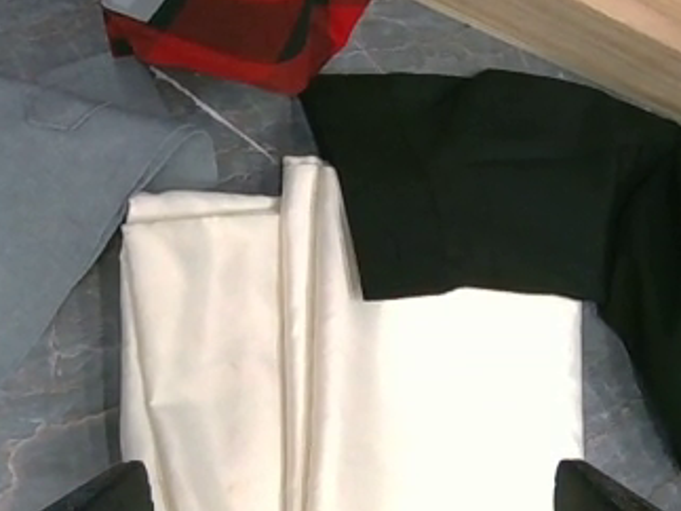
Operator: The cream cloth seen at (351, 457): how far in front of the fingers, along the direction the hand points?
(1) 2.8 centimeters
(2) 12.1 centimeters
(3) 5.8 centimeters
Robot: 2
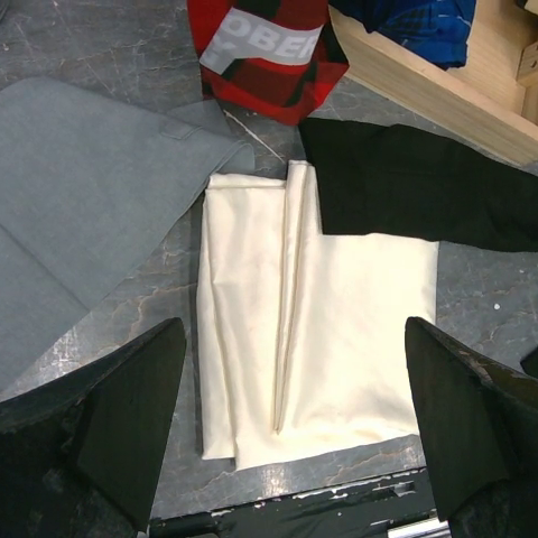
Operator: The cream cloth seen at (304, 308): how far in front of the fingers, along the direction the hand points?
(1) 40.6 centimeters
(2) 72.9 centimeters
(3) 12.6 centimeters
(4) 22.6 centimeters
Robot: 3
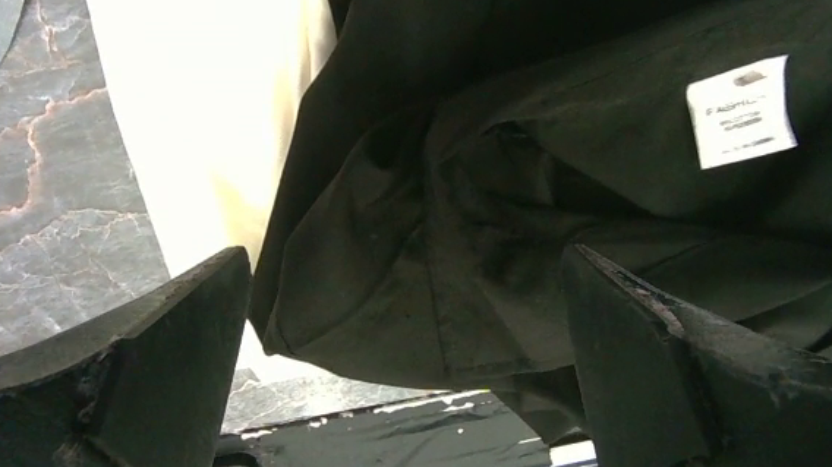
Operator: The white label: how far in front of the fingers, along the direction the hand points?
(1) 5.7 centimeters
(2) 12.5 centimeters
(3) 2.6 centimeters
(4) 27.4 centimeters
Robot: 1
